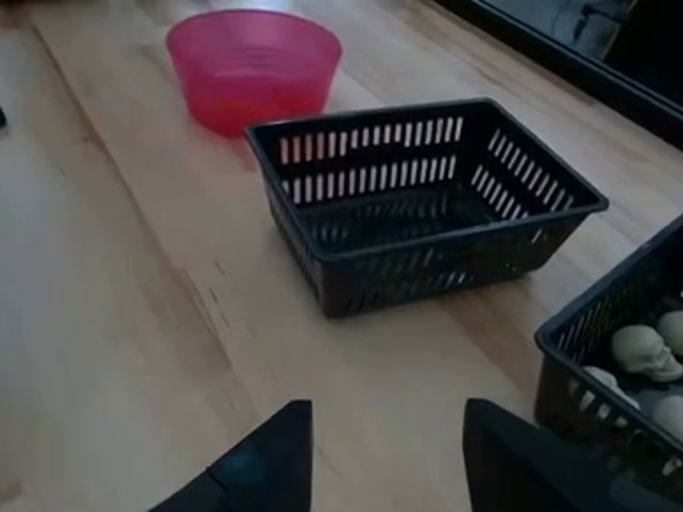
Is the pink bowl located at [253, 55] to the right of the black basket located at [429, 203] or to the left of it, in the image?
Left.
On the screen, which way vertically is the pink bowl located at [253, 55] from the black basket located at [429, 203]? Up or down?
Up.
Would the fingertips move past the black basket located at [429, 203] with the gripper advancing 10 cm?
Nope.
